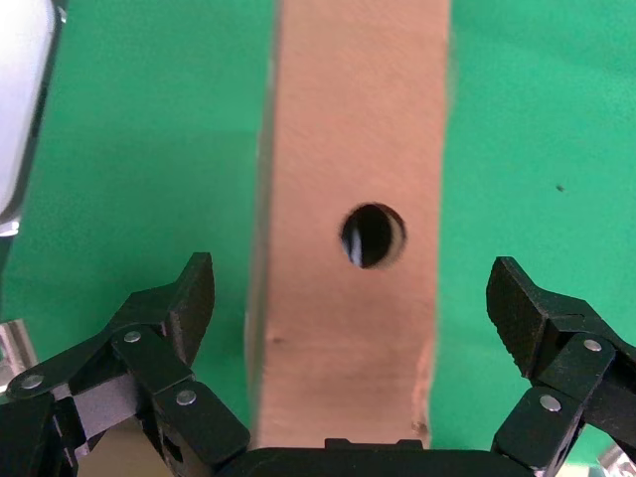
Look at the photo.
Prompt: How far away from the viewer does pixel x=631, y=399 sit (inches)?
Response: About 3.5 in from the camera.

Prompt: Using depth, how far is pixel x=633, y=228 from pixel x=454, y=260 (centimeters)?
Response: About 17.0 cm, straight-line.

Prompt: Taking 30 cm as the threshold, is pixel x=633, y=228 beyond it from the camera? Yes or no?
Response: yes

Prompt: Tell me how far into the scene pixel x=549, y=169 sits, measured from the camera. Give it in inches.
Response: Depth: 14.8 in.

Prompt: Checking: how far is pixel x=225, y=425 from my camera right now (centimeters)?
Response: It's about 7.5 cm away.

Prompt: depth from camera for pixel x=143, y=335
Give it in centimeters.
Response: Its depth is about 10.3 cm.

